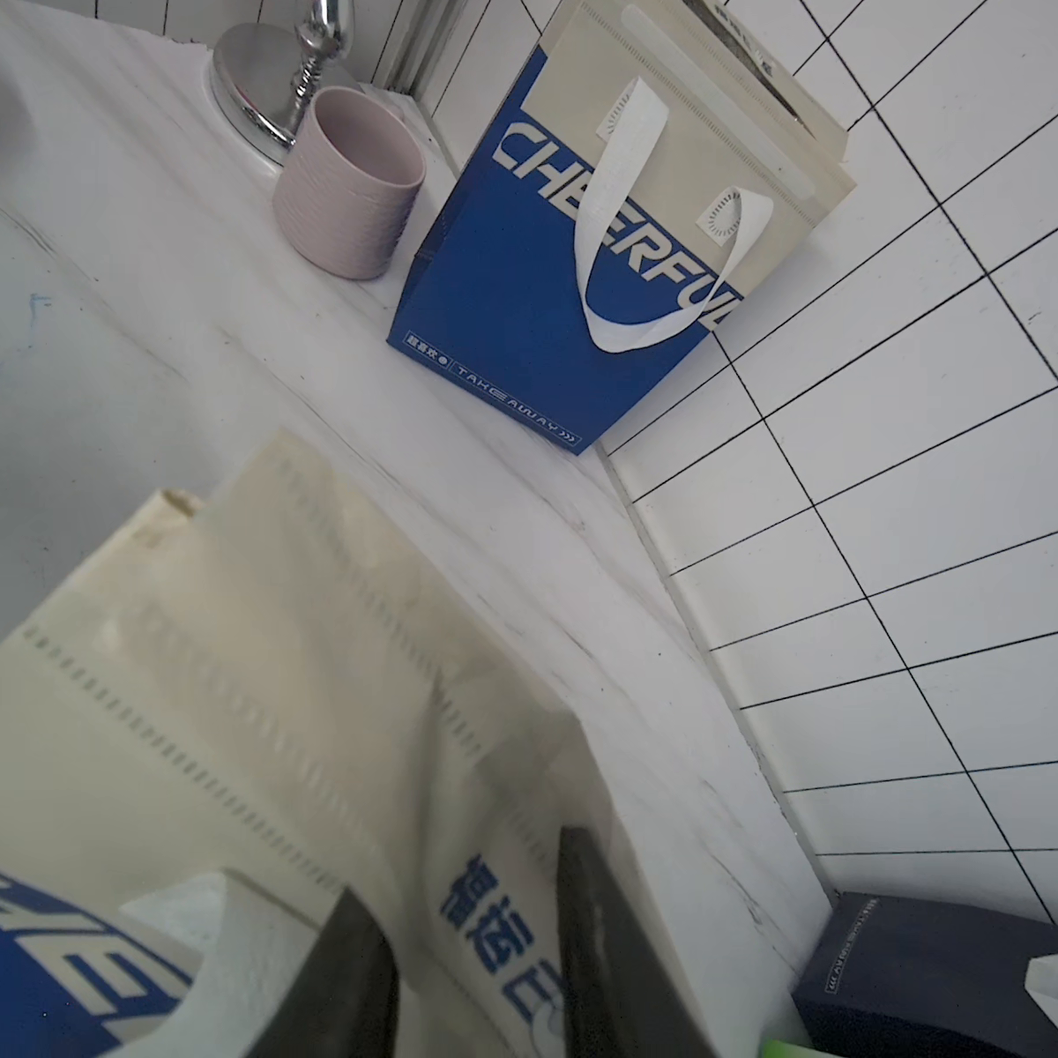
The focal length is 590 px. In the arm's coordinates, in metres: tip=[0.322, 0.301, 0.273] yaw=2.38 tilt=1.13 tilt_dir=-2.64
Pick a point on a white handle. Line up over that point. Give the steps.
White handle: pixel (642, 119)
Going straight down, the gripper lands at: (484, 865)
Gap right in the picture ≈ 0.108 m
Gap up in the picture ≈ 0.362 m
Picture right, in the arm's axes = (cos(yaw), sin(yaw)) = (cos(2.38), sin(2.38)) = (-0.724, 0.690)
Picture up, in the arm's axes = (-sin(yaw), cos(yaw)) = (-0.690, -0.724)
Move = gap right × picture right + gap up × picture up = 0.108 × (-0.724, 0.690) + 0.362 × (-0.690, -0.724) = (-0.328, -0.188) m
Goal = tip + move = (0.322, 0.301) + (-0.328, -0.188) = (-0.006, 0.113) m
Length of the move = √((-0.328)² + (-0.188)²) = 0.378 m
Lined up before moving (within 0.02 m)? 0.378 ≥ 0.02, so no
